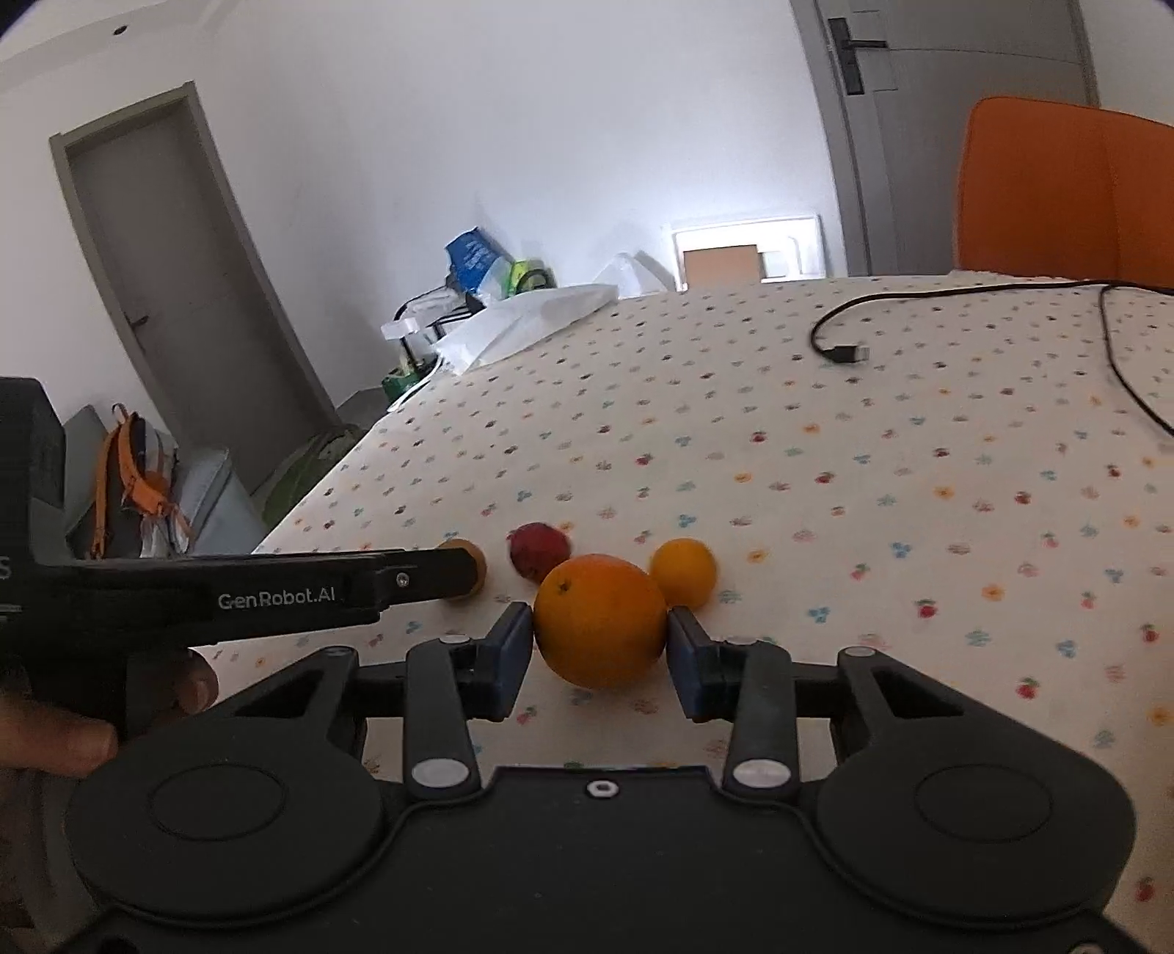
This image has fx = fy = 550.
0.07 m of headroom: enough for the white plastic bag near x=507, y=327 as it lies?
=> Yes.
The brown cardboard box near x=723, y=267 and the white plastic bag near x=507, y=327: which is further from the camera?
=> brown cardboard box
